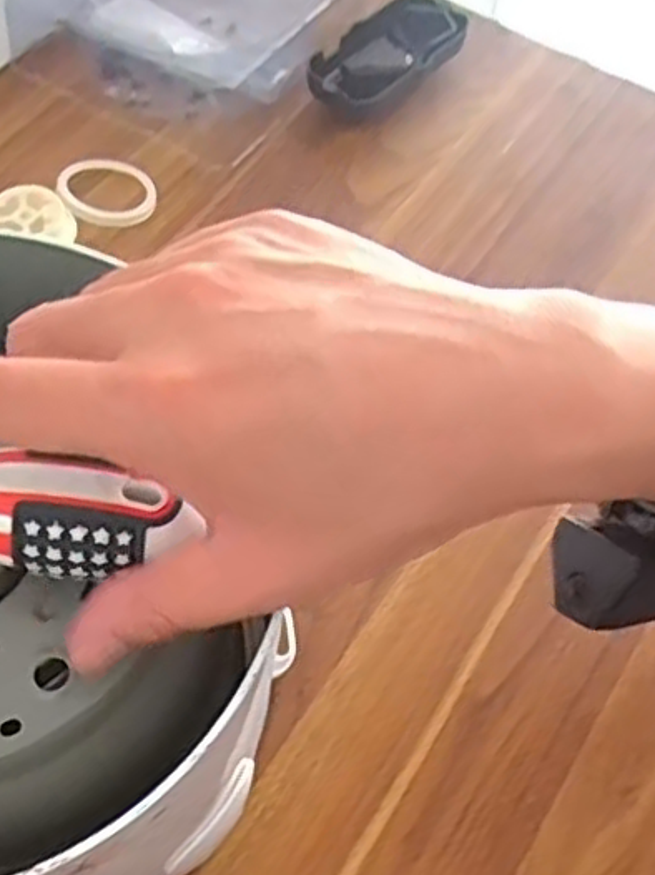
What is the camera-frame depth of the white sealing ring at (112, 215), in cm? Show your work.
Edges: (57, 193), (157, 193)
True size parallel to the image plane ≈ 5.7 cm
Size in pixels = 157 − 57 = 100 px
Focal length ≈ 960 px
Depth = focal length × true size ÷ size in pixels = 960 × 5.7 ÷ 100 = 54.7 cm
